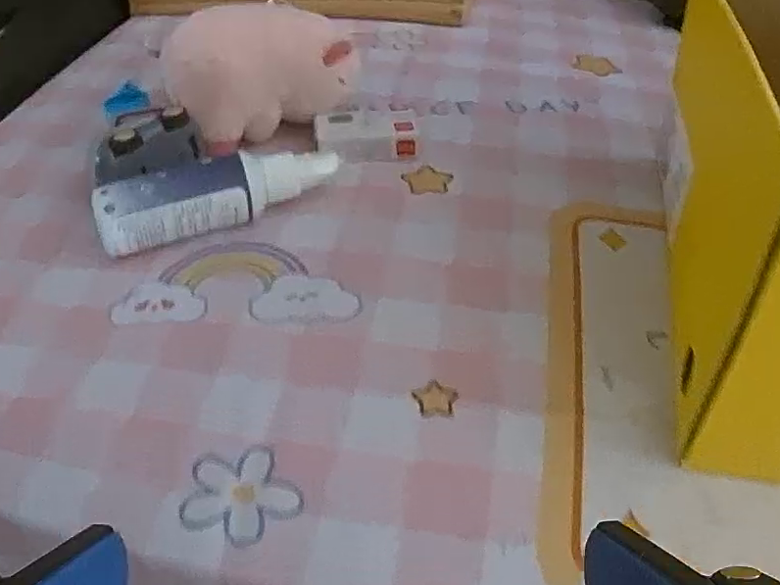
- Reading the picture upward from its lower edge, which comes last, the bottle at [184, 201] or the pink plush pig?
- the pink plush pig
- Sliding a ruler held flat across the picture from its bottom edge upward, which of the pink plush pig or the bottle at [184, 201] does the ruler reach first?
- the bottle
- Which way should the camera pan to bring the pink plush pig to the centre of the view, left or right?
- left
